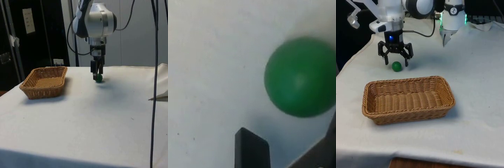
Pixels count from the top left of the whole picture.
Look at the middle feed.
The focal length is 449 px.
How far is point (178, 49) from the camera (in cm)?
26.4
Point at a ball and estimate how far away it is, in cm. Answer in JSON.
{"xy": [304, 77], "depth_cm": 22.8}
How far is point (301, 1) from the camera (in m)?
0.242
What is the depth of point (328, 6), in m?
0.243
